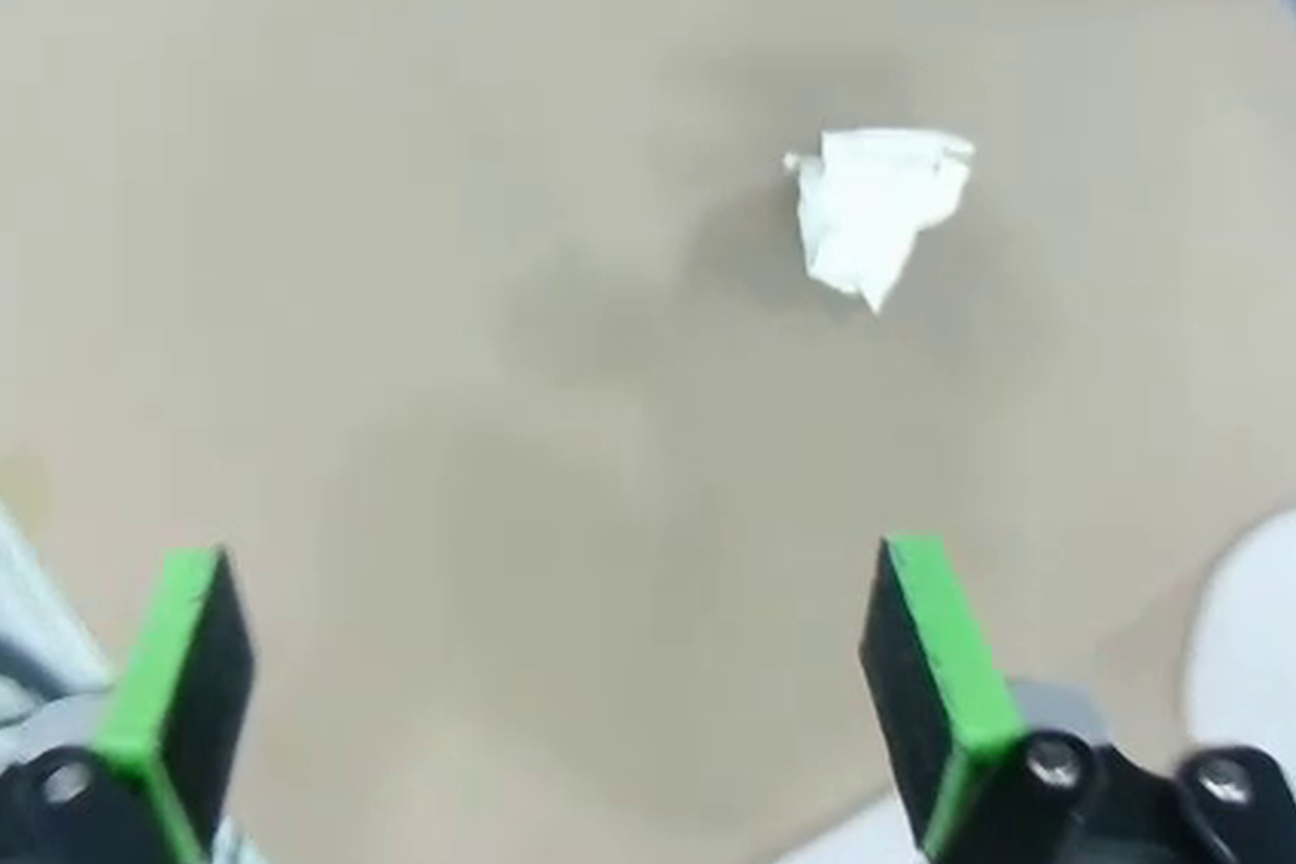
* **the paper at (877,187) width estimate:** 5.7 centimetres
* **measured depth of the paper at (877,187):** 40.1 centimetres
